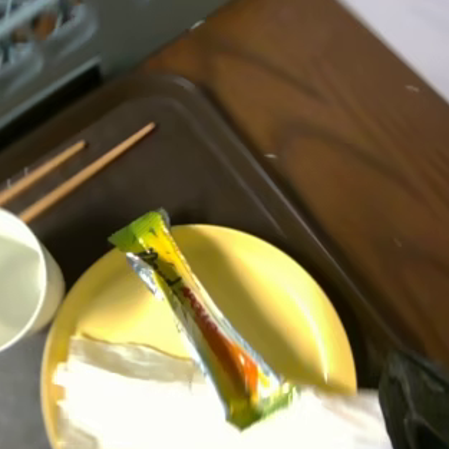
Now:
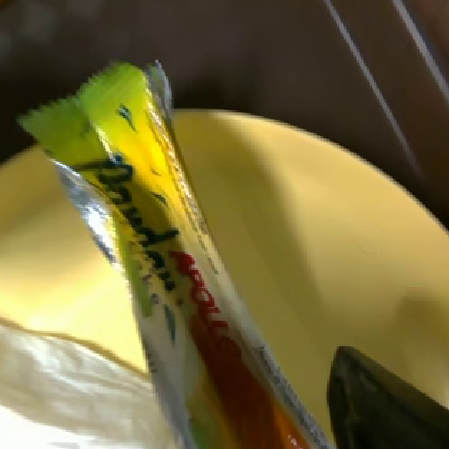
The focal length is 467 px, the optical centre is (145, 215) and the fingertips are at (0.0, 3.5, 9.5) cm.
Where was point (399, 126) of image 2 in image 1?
[275, 221]
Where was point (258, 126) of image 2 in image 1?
[210, 229]
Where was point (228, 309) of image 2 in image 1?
[207, 304]
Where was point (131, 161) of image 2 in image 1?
[156, 250]
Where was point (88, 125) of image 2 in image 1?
[135, 237]
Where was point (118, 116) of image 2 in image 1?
[149, 232]
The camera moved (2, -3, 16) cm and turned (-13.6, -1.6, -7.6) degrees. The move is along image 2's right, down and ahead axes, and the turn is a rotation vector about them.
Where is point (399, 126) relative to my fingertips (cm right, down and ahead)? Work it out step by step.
Match in image 1: (275, 221)
Lens distortion: small
Without the rotation = (275, 221) rotated by (13.6, 1.6, 7.6) degrees = (298, 127)
Disparity in x = 298 - 399 = -101 px
Pixels from centre = 298 - 145 = 153 px
Depth = (focal length * move right - pixels from centre * move ahead) / disparity = (467 * 2 - 153 * 16) / (-101) = (934 - 2448) / (-101) = -1514 / (-101) = 15.0 cm
Right of the camera = (x - centre x) * depth / focal length = (399 - 145) * 15.0 / 467 = 8.2 cm
Down from the camera = (y - centre y) * depth / focal length = (126 - 215) * 15.0 / 467 = -2.9 cm
Offset = (right, down, depth) - fingertips = (8.2, -2.9, 15.0) - (0.0, 3.5, 9.5) = (8.2, -6.4, 5.5) cm
Between the fingers? no
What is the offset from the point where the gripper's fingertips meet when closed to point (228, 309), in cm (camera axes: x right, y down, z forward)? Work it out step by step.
Match in image 1: (207, 304)
Lens distortion: small
Without the rotation = (207, 304) rotated by (13.6, 1.6, 7.6) degrees = (214, 201)
Disparity in y = 201 - 309 = -108 px
Pixels from centre = 201 - 215 = -14 px
Depth = (focal length * move down - pixels from centre * move ahead) / disparity = (467 * (-3) - (-14) * 16) / (-108) = (-1401 - (-224)) / (-108) = -1177 / (-108) = 10.9 cm
Right of the camera = (x - centre x) * depth / focal length = (228 - 145) * 10.9 / 467 = 1.9 cm
Down from the camera = (y - centre y) * depth / focal length = (309 - 215) * 10.9 / 467 = 2.2 cm
Offset = (right, down, depth) - fingertips = (1.9, 2.2, 10.9) - (0.0, 3.5, 9.5) = (1.9, -1.3, 1.4) cm
Between the fingers? no
